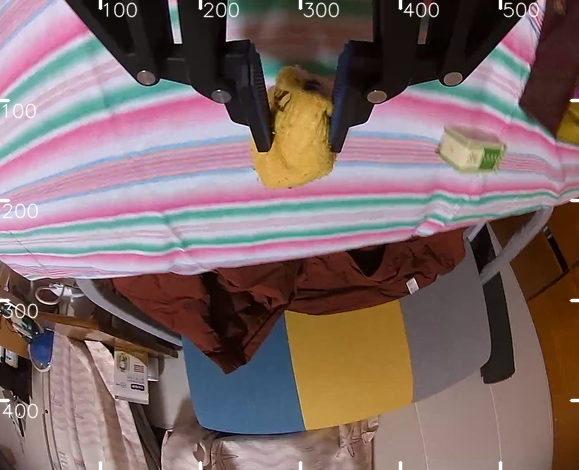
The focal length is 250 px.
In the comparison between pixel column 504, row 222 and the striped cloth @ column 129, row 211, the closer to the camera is the striped cloth @ column 129, row 211.
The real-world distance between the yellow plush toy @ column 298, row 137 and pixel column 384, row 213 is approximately 19.8 cm.
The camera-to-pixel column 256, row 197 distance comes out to 23.1 cm.
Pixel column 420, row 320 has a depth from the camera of 74.3 cm.
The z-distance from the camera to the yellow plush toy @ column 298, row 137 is 10.1 cm.
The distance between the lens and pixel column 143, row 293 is 52.0 cm.
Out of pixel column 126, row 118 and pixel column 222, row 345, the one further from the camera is pixel column 222, row 345.
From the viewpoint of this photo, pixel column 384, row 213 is 27.0 cm away.
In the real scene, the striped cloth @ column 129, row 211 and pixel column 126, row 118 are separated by 10.9 cm, point to point.
